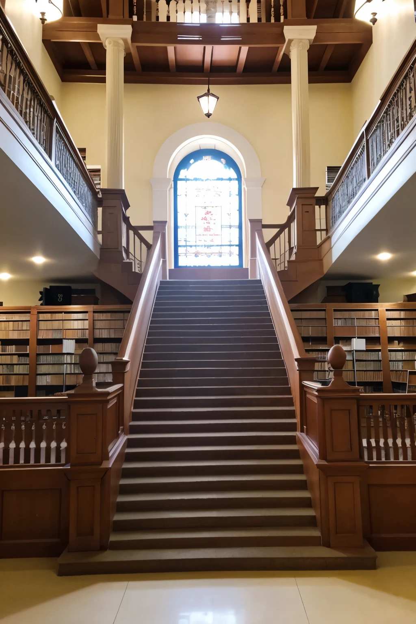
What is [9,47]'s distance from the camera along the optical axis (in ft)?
13.3

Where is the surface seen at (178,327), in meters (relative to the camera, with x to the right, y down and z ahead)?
(-0.41, 0.22, 6.68)

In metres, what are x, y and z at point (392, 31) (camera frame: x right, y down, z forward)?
(3.16, -4.80, 8.14)

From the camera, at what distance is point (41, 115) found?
5.05m

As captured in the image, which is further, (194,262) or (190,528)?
(194,262)

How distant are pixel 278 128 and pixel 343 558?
30.2ft

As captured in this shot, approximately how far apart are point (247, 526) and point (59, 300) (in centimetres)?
582

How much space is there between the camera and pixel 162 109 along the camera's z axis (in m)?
10.5

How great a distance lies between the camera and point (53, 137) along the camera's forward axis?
212 inches

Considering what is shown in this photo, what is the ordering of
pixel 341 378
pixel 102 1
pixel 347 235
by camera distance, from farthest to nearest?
pixel 102 1 > pixel 347 235 > pixel 341 378

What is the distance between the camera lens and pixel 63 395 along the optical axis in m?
6.06

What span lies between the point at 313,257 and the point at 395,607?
5760 millimetres

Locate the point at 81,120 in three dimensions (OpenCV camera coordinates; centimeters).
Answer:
(-275, -417, 1038)

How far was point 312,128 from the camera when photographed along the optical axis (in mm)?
10531

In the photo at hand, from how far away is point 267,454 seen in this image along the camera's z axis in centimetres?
441

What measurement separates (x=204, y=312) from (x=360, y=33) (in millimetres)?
6499

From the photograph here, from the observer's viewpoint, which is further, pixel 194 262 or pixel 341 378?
pixel 194 262

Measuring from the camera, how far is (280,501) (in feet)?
12.9

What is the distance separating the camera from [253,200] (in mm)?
10375

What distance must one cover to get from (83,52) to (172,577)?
10.1 m

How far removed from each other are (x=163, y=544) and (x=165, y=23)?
9.16 meters

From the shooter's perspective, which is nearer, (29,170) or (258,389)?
(29,170)

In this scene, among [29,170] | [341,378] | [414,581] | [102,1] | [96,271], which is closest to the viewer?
[414,581]
